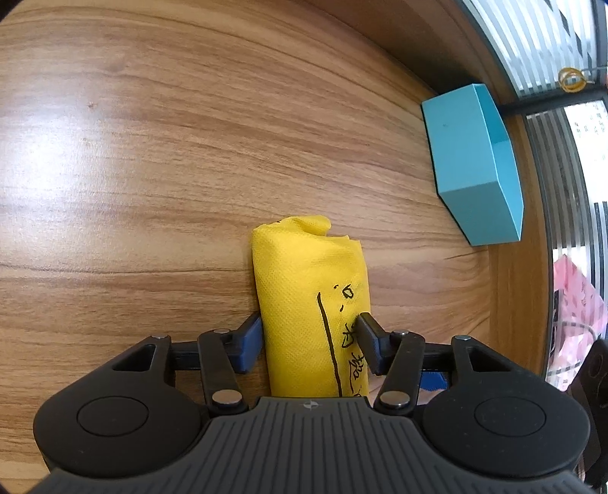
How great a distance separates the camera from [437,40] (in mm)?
285

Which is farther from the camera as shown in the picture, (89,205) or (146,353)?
(89,205)

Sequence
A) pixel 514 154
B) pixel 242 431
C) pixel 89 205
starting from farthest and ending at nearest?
pixel 514 154 > pixel 89 205 > pixel 242 431

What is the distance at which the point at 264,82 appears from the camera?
7.53 inches

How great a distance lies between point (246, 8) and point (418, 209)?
284 millimetres

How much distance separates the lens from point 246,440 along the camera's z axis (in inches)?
1.86

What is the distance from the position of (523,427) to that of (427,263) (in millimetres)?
290

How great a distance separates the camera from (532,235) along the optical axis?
428 mm

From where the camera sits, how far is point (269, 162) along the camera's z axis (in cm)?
18.8

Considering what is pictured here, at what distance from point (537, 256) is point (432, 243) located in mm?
299

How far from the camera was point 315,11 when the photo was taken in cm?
24.0

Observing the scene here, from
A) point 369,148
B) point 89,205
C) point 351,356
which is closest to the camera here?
point 89,205

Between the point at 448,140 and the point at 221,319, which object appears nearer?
the point at 221,319

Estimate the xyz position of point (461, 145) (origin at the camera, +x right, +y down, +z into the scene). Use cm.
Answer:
(19.4, -13.5, 31.7)

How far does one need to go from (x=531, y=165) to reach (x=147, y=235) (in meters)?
0.611

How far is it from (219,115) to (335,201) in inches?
4.39

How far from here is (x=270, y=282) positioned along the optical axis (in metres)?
0.137

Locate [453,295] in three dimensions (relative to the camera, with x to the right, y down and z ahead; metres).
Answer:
(0.199, 0.066, 0.363)

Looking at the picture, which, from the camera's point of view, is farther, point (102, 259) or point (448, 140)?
point (448, 140)

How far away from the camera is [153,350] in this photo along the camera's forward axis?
8.5 centimetres

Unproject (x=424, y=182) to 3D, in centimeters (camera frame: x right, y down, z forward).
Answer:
(14.1, -8.3, 33.3)

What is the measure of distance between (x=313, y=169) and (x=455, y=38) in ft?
1.008

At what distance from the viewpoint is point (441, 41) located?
0.940ft
